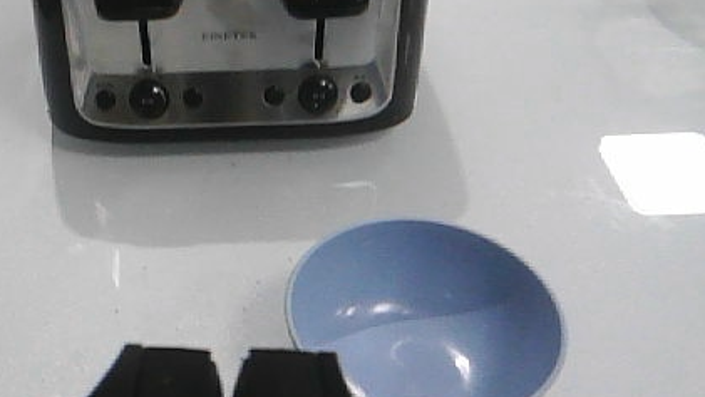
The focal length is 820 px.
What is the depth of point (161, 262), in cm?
51.0
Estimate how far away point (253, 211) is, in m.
0.543
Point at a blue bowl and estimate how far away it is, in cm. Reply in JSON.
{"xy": [442, 330], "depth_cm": 45.6}
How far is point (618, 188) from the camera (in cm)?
55.2
